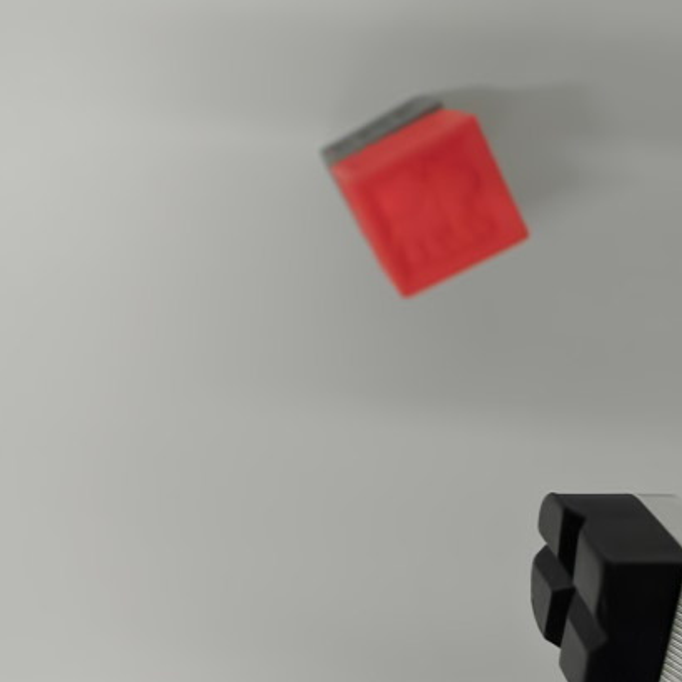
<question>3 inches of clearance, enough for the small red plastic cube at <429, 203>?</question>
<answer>Yes.</answer>
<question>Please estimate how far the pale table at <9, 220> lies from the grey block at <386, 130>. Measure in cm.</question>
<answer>Best guess: 20.5 centimeters.</answer>
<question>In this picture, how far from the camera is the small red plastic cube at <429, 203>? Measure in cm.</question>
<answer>33.2 centimeters.</answer>
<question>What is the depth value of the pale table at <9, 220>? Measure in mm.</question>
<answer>Maybe 442 millimeters.</answer>
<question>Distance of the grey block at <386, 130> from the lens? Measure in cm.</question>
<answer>Close to 37.7 centimeters.</answer>
